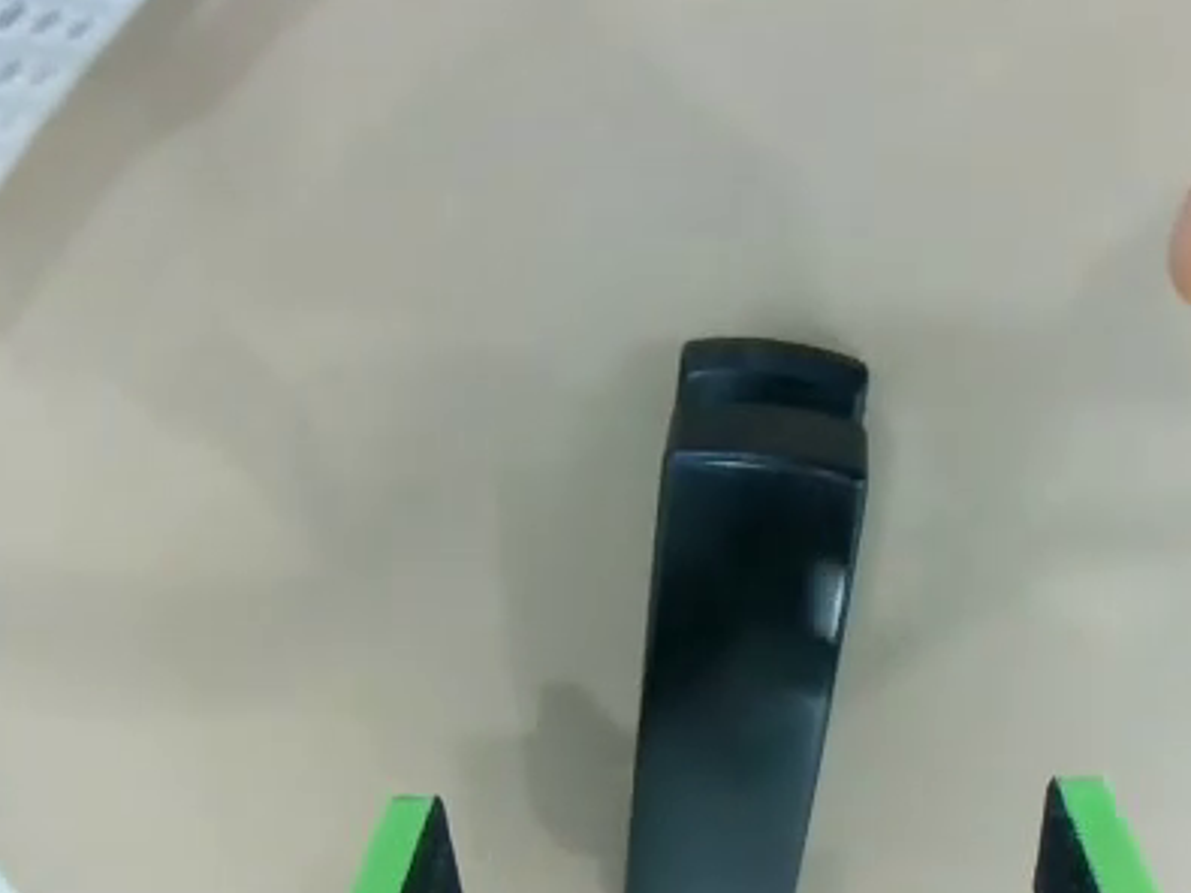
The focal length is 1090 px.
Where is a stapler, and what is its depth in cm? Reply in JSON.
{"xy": [749, 662], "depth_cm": 15.1}
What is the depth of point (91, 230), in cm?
18.8
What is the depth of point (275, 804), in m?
0.214
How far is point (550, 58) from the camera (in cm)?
18.0
